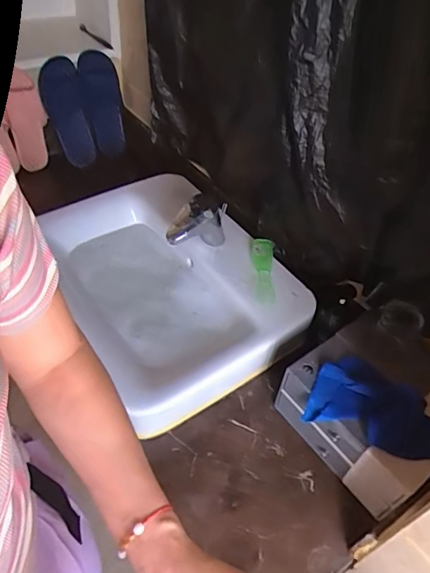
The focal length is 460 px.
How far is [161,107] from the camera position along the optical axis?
1127mm

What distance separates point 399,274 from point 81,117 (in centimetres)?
94.3

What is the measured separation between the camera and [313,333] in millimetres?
920

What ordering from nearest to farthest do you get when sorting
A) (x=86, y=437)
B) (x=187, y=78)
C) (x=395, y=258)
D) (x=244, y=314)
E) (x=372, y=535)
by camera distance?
1. (x=86, y=437)
2. (x=372, y=535)
3. (x=395, y=258)
4. (x=244, y=314)
5. (x=187, y=78)

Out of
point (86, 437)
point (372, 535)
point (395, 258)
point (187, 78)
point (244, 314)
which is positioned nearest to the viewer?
point (86, 437)

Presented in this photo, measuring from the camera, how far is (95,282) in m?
0.96

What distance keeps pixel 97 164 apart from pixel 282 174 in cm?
66.1

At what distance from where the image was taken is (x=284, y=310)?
0.86 m

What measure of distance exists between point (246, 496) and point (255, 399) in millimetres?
177

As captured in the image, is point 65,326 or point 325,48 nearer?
point 65,326

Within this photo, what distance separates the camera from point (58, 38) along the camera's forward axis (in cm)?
138.4

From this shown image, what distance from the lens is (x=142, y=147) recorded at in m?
1.32

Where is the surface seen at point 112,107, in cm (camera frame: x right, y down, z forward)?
(-29.2, -50.8, 130.8)

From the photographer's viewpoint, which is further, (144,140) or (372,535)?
(144,140)

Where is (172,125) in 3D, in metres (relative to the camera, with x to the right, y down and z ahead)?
(-0.106, -0.402, 1.146)

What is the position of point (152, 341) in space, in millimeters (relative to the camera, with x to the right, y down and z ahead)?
(-119, 104, 868)

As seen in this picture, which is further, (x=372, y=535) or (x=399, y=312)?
(x=399, y=312)

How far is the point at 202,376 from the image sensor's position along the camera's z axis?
766mm

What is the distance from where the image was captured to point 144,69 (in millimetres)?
1245

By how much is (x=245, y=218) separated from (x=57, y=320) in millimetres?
725

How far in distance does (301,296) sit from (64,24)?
1.11m

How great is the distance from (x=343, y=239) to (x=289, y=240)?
173 millimetres

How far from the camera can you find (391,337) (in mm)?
772
